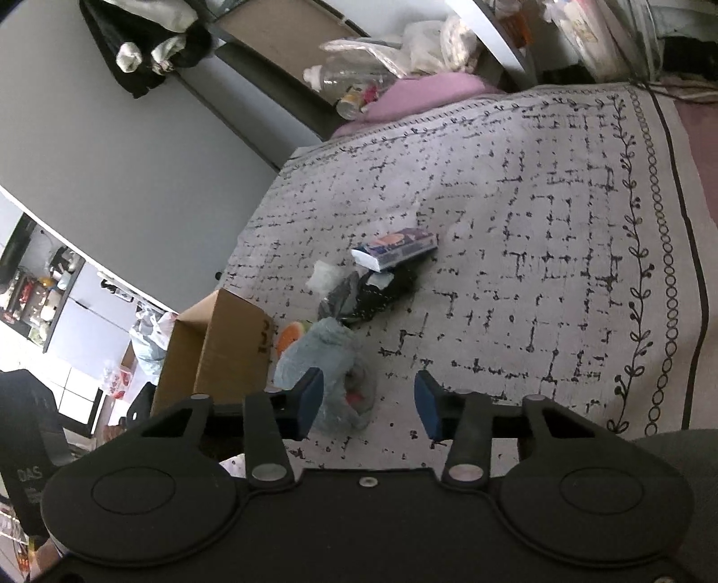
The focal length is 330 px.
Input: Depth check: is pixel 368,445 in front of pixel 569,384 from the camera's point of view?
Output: no
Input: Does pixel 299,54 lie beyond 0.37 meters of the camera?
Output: yes
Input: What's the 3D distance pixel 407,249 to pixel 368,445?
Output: 0.181 meters
